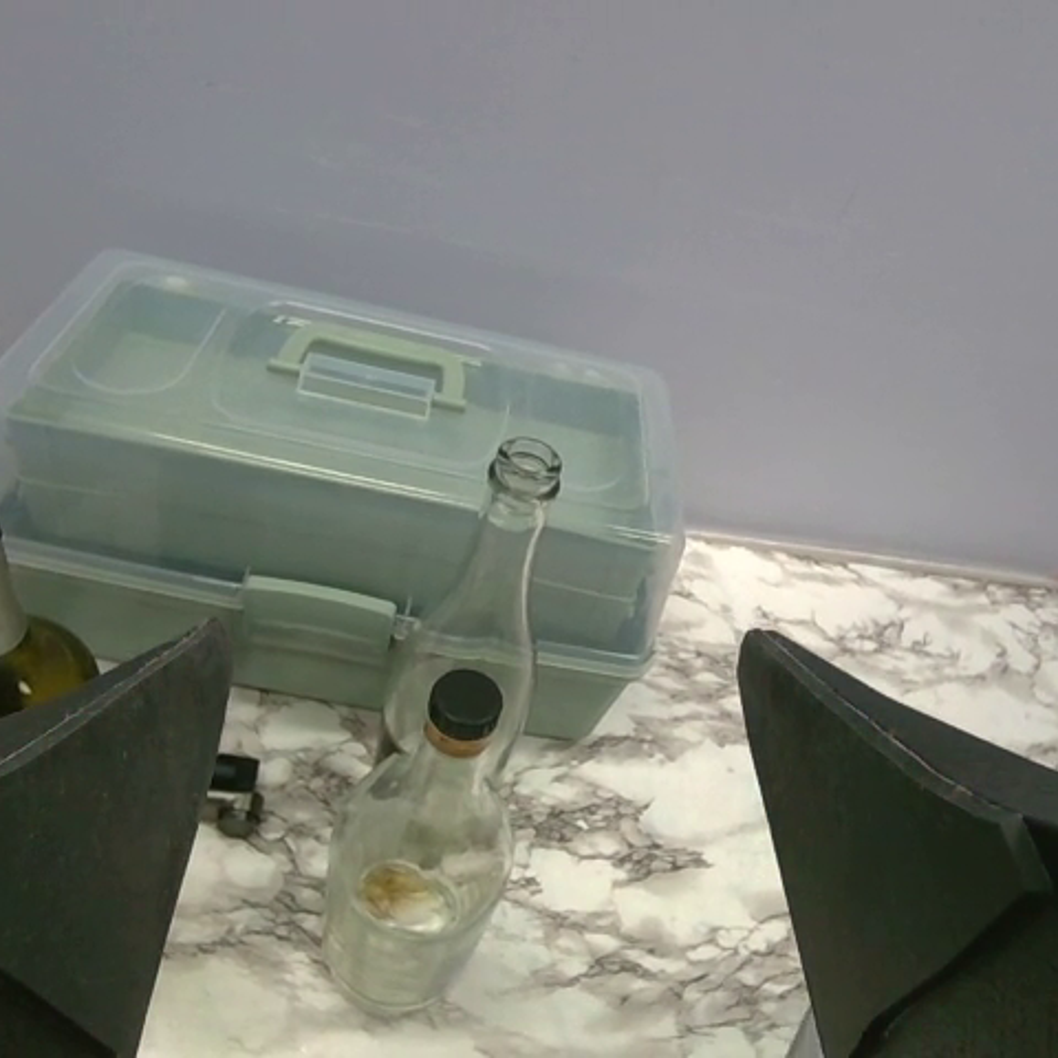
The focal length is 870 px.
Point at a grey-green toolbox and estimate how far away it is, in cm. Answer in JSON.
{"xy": [247, 452], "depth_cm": 47.3}
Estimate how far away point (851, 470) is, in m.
0.802
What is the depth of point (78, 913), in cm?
9.8
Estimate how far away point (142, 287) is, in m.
0.553
